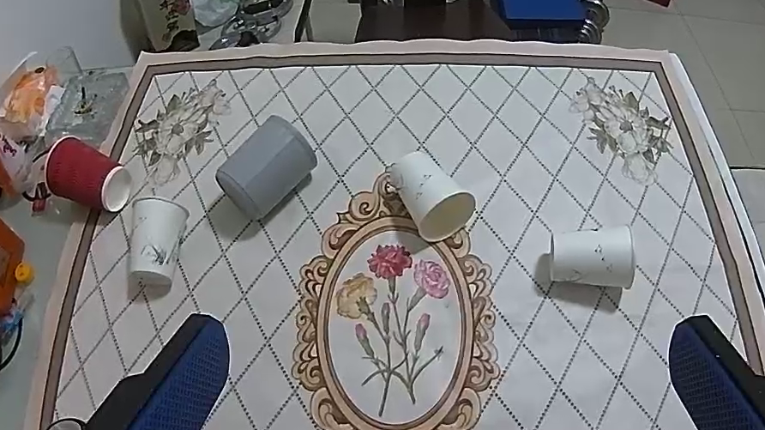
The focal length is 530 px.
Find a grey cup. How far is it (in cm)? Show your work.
Location: (274, 160)
Edge pixels: (232, 201), (300, 133)
Apparent size = √((300 - 232)² + (201 - 133)²) = 96 px
Real size ≈ 11.2 cm
Distance = focal length · real size / apparent size = 530 · 11.2 / 96 = 61.8 cm
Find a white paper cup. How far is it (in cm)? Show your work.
Location: (583, 257)
Edge pixels: (551, 257), (635, 257)
Apparent size = 635 - 551 = 84 px
Real size ≈ 9.0 cm
Distance = focal length · real size / apparent size = 530 · 9.0 / 84 = 56.8 cm
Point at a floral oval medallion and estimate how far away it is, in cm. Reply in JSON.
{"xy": [398, 369], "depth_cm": 51.4}
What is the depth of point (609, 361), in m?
0.524
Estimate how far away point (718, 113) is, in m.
1.785
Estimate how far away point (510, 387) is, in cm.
50.7
